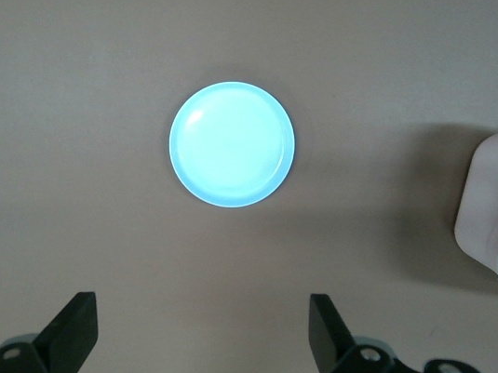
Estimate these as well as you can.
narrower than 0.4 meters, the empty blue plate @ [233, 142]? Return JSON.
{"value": true}
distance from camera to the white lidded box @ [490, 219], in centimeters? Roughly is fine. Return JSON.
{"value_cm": 47}
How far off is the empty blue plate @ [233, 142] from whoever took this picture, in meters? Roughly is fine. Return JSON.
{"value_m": 0.54}
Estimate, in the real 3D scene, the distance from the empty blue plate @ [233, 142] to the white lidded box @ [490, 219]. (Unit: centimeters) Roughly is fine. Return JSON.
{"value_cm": 36}
